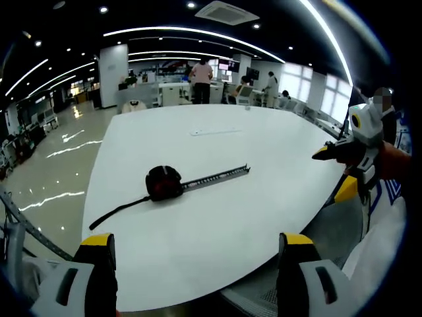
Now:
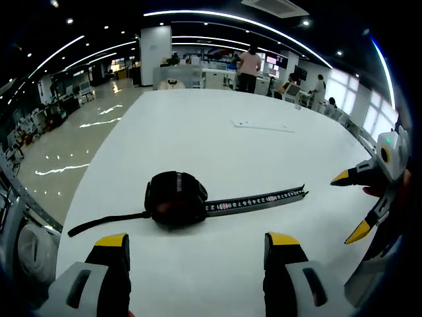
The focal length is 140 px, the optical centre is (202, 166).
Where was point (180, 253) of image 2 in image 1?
[173, 215]
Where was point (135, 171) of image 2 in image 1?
[129, 176]
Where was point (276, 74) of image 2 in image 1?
[229, 79]
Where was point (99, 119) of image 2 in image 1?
[66, 146]
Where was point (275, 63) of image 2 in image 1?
[228, 69]
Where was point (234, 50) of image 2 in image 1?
[188, 60]
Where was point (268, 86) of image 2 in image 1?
[221, 91]
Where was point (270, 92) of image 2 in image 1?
[225, 96]
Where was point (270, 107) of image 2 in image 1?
[222, 113]
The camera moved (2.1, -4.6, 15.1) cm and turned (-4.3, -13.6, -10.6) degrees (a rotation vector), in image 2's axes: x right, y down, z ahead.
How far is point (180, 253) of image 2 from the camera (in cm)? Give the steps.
In image 1: (173, 215)
Lens distortion: too large to triangulate
Depth by eye: about 17.6 cm
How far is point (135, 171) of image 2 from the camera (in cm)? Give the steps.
In image 1: (129, 176)
Lens distortion: too large to triangulate
Depth by eye: about 28.5 cm
